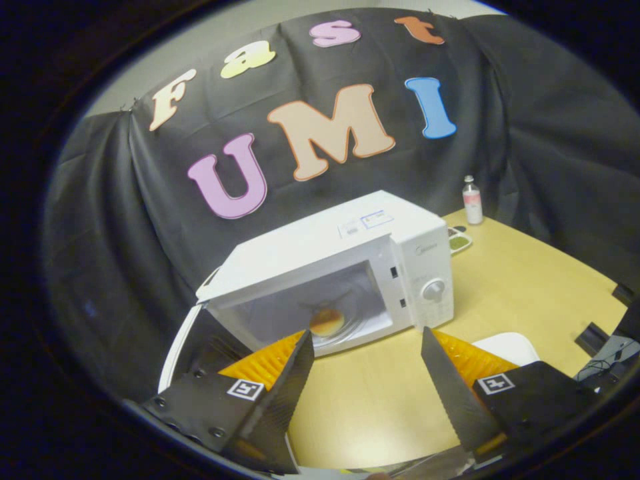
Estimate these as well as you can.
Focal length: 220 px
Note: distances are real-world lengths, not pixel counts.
* **dist the point at 273,244 to the point at 303,189:** 34 centimetres
* **farthest of the point at 303,189 and the point at 273,244:** The point at 303,189
* **proximity winner the point at 481,116 vs the point at 305,401:** The point at 305,401
* **the point at 465,222 depth value:** 65 centimetres
